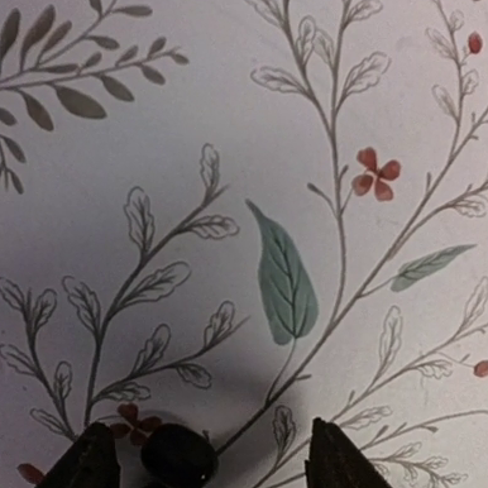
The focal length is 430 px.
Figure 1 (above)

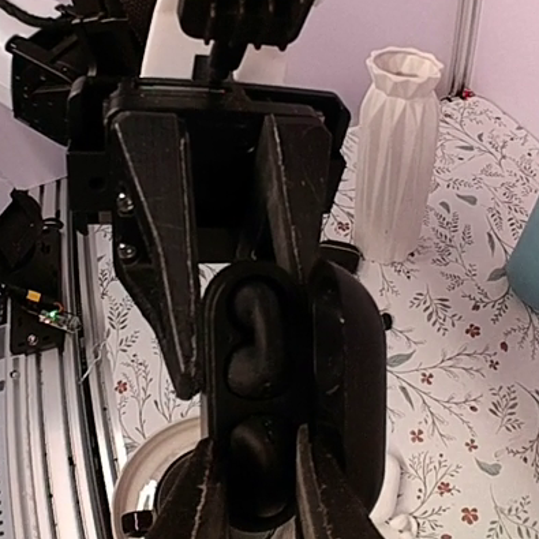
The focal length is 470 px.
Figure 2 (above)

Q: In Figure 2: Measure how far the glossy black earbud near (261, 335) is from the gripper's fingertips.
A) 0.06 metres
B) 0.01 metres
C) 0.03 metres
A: C
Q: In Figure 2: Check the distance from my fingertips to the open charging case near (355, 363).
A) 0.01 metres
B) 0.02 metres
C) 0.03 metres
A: C
